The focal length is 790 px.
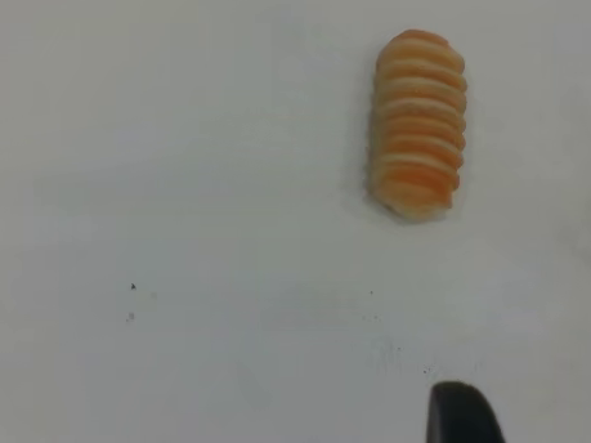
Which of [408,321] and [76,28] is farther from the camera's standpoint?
[76,28]

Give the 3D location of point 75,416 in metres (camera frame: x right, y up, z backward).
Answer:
(-0.131, -0.117, -0.466)

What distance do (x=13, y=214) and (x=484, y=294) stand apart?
0.320m

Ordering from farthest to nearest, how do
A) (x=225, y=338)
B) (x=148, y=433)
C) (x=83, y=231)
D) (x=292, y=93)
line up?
1. (x=292, y=93)
2. (x=83, y=231)
3. (x=225, y=338)
4. (x=148, y=433)

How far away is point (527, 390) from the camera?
18.93 inches

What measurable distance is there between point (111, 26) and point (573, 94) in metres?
0.357

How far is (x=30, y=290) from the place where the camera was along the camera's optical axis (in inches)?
20.04

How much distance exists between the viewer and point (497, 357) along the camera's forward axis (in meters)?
0.492

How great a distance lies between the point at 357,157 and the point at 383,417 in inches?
7.55

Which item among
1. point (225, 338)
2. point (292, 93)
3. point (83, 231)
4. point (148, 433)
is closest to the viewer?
point (148, 433)

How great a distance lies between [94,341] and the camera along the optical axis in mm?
491

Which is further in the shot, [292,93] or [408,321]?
[292,93]

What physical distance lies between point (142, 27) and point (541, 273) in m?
0.353

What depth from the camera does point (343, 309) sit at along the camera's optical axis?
50.6 cm

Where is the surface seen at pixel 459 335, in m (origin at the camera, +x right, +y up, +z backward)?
(0.104, -0.073, -0.499)

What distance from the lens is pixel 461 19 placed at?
638 mm

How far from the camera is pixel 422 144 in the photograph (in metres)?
0.524

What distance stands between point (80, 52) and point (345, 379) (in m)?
0.327

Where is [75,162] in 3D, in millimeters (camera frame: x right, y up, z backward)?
(-156, 41, -561)

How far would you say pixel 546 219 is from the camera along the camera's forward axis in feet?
1.788

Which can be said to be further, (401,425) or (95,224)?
(95,224)

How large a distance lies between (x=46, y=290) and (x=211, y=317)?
0.356 ft

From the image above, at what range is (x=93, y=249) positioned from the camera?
1.724ft
